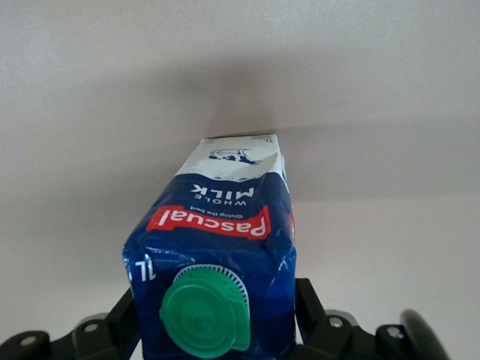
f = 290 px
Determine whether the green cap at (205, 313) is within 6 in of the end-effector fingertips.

yes

